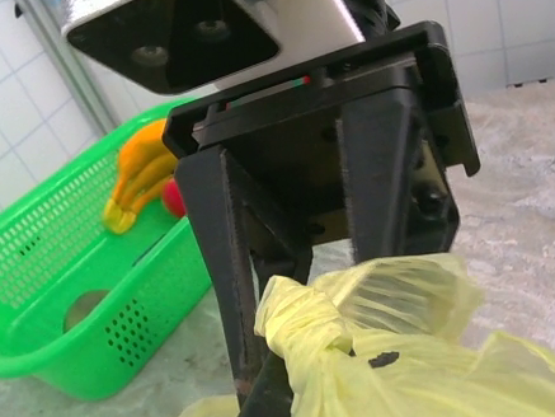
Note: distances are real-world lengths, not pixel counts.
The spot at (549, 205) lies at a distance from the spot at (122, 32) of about 16.3 inches.
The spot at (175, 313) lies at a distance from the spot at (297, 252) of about 11.5 inches.
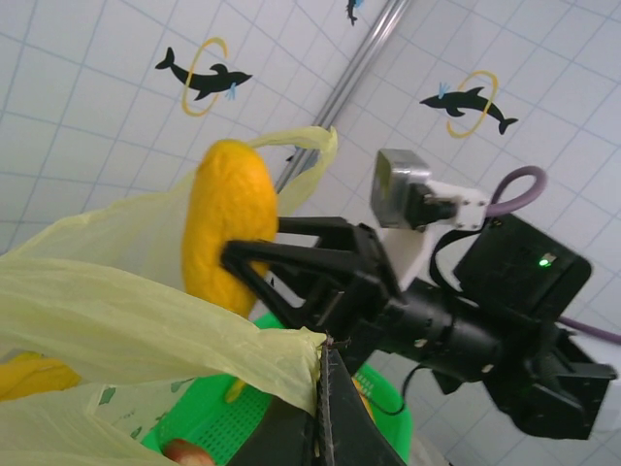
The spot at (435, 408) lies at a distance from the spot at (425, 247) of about 26.7 inches.
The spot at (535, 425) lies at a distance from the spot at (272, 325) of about 14.9 inches.
